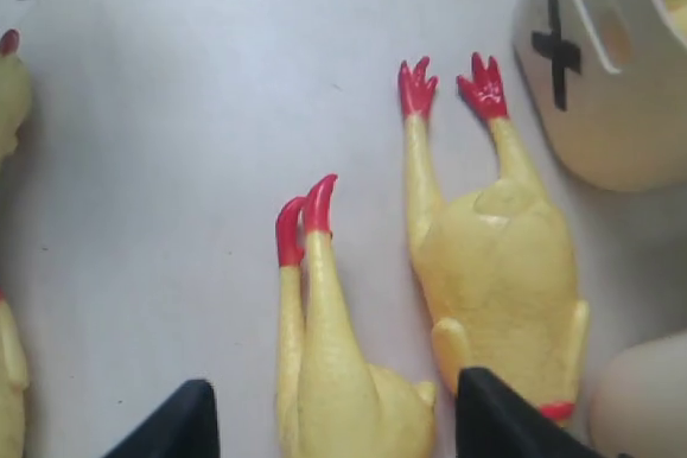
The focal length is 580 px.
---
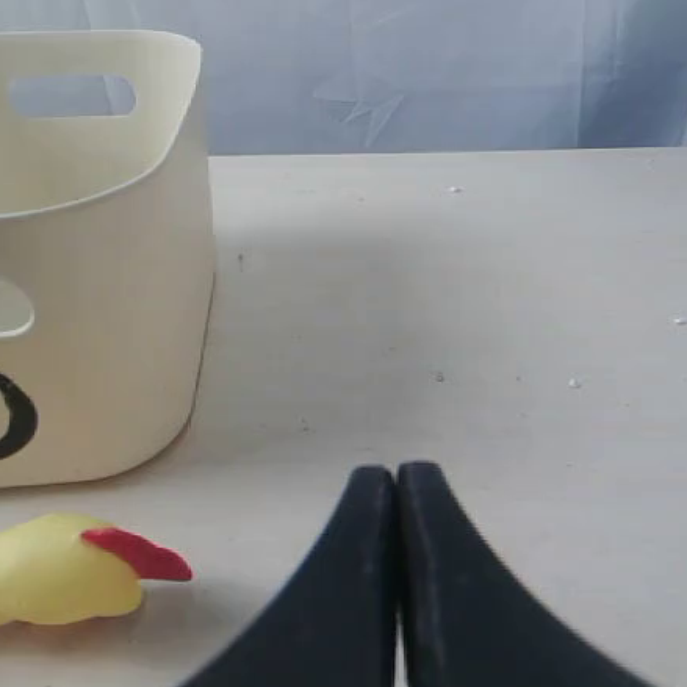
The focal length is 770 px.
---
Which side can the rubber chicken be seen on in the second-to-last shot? Right.
